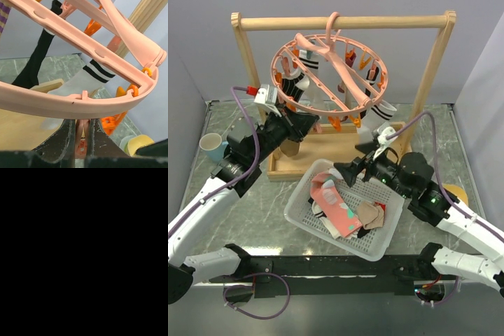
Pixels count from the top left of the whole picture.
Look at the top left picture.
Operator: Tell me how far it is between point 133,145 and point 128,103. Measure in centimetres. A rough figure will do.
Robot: Straight line: 56 cm.
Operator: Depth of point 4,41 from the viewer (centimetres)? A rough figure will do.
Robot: 66 cm, roughly.
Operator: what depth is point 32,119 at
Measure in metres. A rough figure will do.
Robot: 0.59 m.
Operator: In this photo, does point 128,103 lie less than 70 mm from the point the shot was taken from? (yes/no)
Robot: no
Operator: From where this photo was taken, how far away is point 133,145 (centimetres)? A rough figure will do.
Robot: Point 133,145 sits about 65 cm away.
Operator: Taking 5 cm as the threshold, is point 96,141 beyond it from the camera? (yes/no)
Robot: yes
